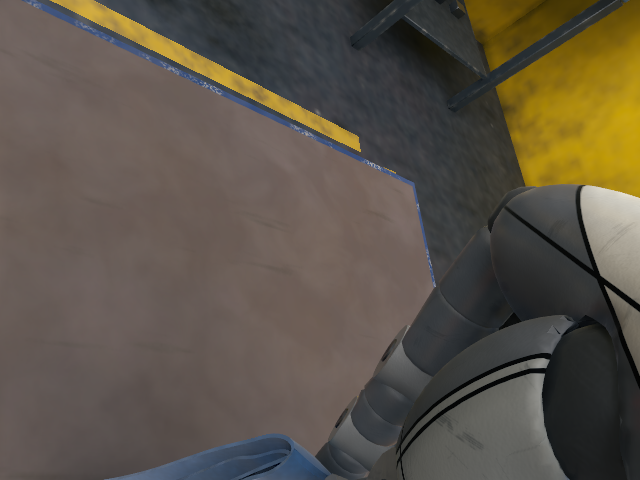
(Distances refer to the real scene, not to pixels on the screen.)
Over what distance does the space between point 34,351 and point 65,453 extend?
0.164 ft

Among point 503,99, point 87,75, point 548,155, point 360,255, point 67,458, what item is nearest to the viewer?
point 67,458

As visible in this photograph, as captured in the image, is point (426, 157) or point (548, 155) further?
point (548, 155)

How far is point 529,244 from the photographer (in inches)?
4.30

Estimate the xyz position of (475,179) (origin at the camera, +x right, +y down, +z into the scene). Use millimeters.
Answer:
(690, -268, 2725)

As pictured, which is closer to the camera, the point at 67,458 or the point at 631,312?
the point at 631,312

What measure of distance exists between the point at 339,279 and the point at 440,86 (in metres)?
2.572

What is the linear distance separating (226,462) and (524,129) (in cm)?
328.4

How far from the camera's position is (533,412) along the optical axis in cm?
8.1

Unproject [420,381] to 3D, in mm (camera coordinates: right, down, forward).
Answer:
(25, 36, 155)

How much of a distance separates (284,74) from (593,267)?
199.5 cm

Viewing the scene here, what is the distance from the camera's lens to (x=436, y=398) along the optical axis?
3.78 inches

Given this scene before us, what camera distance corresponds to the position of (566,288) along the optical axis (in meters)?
0.093

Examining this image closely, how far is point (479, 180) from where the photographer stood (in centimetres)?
275.1

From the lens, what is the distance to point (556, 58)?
3175 millimetres

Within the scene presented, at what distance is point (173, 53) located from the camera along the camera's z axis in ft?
5.468

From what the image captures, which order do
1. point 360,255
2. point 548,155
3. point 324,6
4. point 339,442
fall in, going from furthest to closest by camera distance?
point 548,155 > point 324,6 > point 360,255 > point 339,442

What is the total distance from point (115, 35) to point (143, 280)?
1.372 m

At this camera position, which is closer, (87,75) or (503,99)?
(87,75)

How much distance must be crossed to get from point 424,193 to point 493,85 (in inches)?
28.63

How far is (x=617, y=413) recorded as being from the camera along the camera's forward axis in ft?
0.246

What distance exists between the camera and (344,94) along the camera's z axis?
2.221 m

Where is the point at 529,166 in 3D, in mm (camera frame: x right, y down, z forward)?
(1070, -375, 3137)
